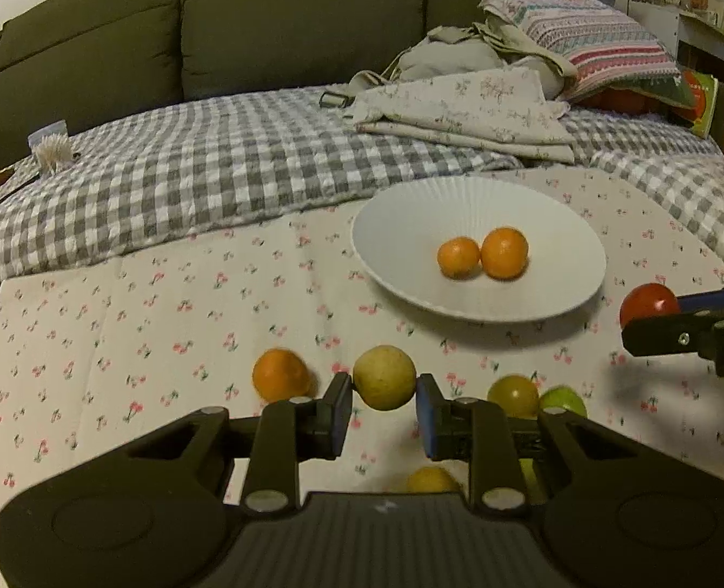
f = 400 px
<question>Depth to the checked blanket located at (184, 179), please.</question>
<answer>Approximately 41.5 centimeters.</answer>
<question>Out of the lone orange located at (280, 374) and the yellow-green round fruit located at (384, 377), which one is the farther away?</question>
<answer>Looks like the lone orange.</answer>
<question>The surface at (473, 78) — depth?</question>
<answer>Looks like 58.1 centimeters.</answer>
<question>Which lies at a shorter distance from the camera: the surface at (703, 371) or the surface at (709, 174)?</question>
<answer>The surface at (703, 371) is closest.</answer>
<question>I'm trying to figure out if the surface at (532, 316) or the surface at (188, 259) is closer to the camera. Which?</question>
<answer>Going with the surface at (532, 316).</answer>
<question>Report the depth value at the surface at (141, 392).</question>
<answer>I'd estimate 26.0 centimeters.</answer>
